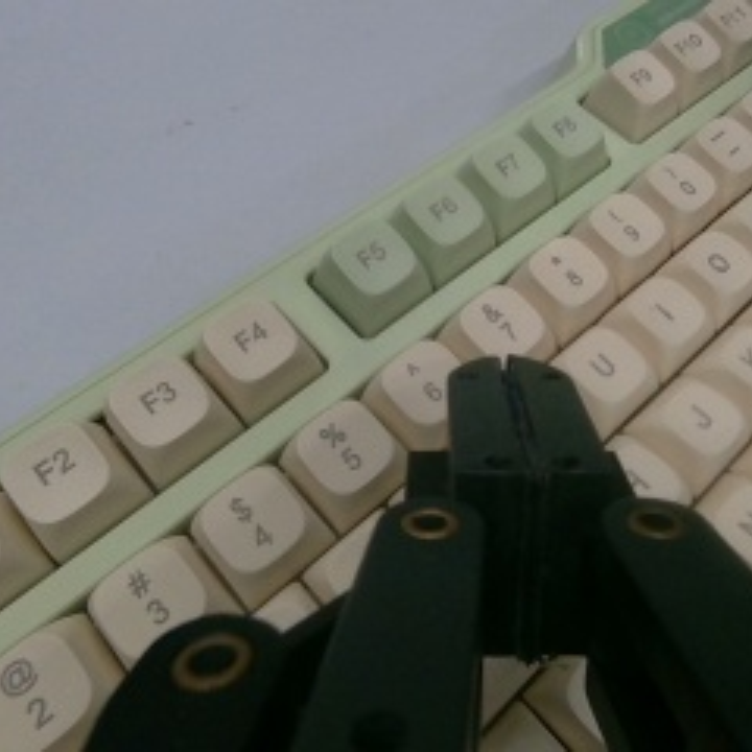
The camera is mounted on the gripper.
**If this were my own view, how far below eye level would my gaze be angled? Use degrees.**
59

